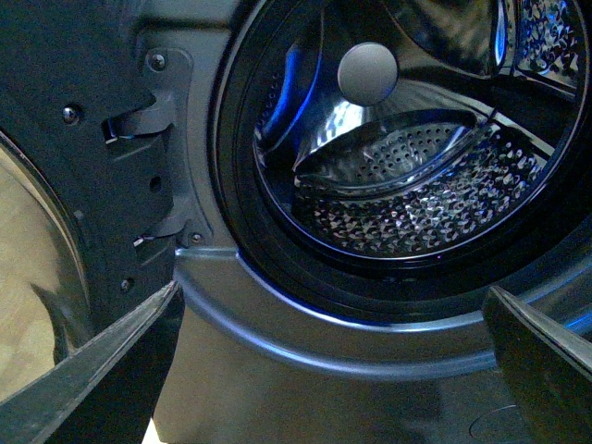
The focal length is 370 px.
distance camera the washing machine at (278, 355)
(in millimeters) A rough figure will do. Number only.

414

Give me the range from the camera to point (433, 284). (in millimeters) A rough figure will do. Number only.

437

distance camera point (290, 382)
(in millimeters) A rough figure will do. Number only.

449

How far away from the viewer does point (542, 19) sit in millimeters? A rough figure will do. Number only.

565

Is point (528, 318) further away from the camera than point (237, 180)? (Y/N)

N

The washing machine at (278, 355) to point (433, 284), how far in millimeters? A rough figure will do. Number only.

199

